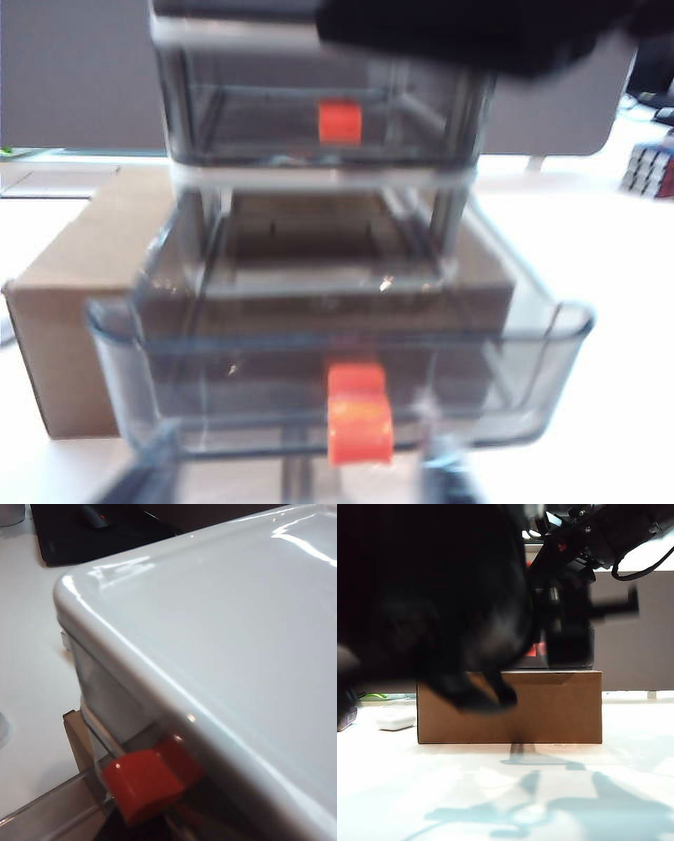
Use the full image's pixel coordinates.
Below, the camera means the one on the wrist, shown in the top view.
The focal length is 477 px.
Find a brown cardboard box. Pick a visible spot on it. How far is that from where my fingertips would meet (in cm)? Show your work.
Where the fingertips would meet: at (299, 444), depth ≈ 9.5 cm
Brown cardboard box: at (62, 306), depth ≈ 21.1 cm
Ahead = object depth − fingertip depth = 21.1 − 9.5 = 11.6 cm
Right of the fingertips ≈ -11.5 cm
Down from the fingertips ≈ -1.5 cm
Straight-line distance = √(ahead² + right² + down²) = √(11.6² + (-11.5)² + (-1.5)²) = 16.4 cm
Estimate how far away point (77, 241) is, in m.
0.247
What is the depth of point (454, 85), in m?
0.194
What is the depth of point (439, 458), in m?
0.087
